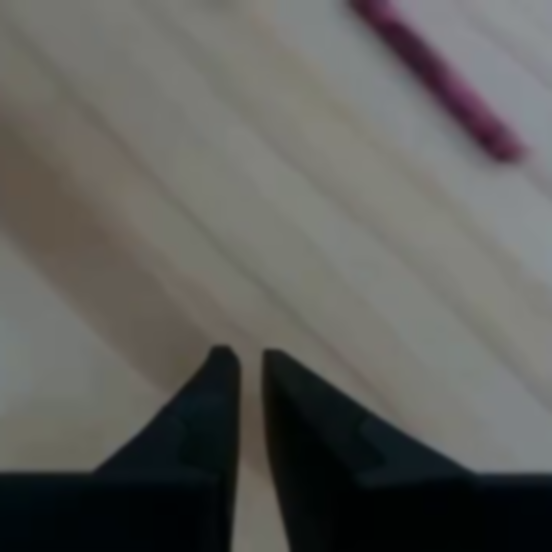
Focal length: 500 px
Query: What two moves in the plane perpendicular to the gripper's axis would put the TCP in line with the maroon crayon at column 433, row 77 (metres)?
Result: Needs 0.065 m to the right and 0.061 m up to point at the maroon crayon at column 433, row 77.
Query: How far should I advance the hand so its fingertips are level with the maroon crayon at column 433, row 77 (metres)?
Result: 0.085 m in the pointing direction.
